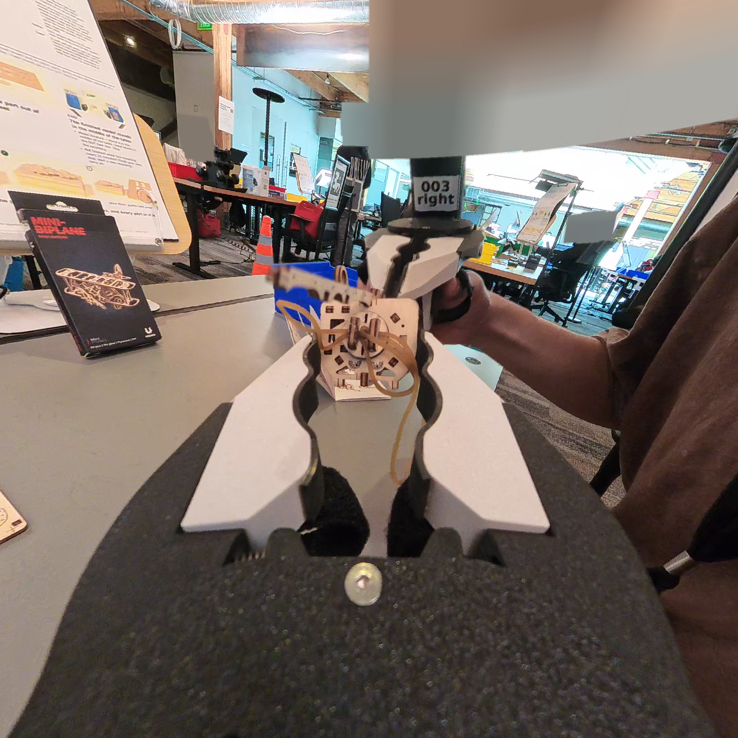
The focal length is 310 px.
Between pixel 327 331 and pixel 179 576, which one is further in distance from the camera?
pixel 327 331

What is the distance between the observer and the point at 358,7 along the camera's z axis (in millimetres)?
3270

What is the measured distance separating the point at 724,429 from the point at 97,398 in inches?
21.60

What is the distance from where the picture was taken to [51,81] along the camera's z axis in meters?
0.436

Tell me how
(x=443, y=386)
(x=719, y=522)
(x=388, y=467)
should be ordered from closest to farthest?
1. (x=443, y=386)
2. (x=719, y=522)
3. (x=388, y=467)

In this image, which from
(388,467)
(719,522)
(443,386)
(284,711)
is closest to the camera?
(284,711)

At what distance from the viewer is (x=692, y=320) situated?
0.847ft

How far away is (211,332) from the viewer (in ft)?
1.815

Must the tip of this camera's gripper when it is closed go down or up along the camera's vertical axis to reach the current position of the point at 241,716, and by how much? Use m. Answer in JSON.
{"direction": "down", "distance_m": 0.057}

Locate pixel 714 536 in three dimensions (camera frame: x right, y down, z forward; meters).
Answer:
(0.178, 0.086, 0.159)

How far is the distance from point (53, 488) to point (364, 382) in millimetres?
291

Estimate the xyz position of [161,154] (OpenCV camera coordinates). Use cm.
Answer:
(-36.8, -38.0, 54.9)

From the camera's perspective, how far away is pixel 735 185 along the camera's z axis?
0.462 m

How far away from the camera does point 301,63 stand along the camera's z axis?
423.1 centimetres

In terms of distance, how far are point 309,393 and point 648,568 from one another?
0.236 m

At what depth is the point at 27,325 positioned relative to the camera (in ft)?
1.468

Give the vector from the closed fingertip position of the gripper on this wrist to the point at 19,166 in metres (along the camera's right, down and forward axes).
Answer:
(-0.451, -0.246, 0.246)

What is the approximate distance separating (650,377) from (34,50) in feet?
2.818

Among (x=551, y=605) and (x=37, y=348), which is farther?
(x=37, y=348)

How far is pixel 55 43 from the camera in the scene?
44.6 centimetres

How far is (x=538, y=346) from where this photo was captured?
35.6cm

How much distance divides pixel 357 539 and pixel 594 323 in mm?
5500

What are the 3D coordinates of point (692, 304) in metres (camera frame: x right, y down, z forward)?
(0.274, -0.055, 0.262)

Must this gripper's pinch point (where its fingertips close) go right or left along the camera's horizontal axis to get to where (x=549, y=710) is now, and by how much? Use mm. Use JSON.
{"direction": "right", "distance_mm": 22}

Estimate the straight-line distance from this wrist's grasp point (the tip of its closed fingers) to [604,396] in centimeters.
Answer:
34.5

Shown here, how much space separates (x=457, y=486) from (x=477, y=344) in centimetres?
31.8

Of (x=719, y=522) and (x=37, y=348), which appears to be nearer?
(x=719, y=522)
